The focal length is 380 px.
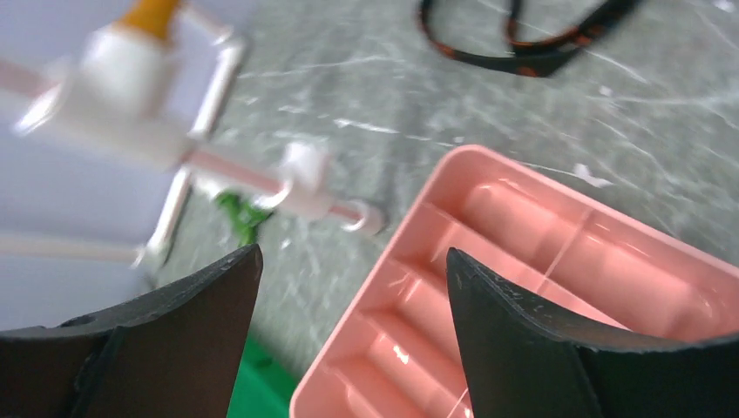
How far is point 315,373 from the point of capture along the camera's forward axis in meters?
0.337

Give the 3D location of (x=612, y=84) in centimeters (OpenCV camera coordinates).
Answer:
(22.7, -11.9, 34.7)

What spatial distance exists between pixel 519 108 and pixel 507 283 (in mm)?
330

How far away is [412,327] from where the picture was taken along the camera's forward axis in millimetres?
385

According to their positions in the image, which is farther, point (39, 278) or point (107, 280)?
point (107, 280)

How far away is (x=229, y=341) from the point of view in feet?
0.380

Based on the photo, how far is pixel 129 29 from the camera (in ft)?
0.594

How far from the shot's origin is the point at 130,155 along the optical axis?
0.640 ft

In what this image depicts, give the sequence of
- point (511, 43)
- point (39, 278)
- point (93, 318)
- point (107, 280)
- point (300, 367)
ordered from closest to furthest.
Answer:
point (93, 318) < point (511, 43) < point (300, 367) < point (39, 278) < point (107, 280)

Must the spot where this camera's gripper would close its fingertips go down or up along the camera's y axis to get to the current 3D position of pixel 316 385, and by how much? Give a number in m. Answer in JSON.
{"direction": "down", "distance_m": 0.142}

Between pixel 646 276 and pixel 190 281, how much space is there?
34.5cm

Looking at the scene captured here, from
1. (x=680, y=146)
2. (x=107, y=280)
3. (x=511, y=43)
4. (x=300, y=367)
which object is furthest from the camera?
(x=107, y=280)

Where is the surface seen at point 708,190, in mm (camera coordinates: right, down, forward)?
(272, -17, 297)

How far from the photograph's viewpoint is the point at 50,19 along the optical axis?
1.452ft

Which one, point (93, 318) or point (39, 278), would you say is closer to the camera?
point (93, 318)

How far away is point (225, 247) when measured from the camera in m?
0.560

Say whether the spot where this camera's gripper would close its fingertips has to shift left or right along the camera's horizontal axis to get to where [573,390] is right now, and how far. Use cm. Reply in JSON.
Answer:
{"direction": "right", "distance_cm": 3.8}

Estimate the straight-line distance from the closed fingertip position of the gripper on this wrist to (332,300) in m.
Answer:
0.315

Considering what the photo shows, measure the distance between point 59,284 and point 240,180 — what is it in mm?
474

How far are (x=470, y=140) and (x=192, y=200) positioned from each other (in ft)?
1.512

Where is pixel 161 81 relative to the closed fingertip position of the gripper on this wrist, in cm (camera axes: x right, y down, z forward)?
(-9.9, -8.4, 4.0)

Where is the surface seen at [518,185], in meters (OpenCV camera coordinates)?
(0.140, -0.024, 0.349)

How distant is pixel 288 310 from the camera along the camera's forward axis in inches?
18.82

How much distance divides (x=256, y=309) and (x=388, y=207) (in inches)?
9.07

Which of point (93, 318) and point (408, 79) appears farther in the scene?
point (408, 79)

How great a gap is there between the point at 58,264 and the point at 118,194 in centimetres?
12.4

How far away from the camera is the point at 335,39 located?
0.536m
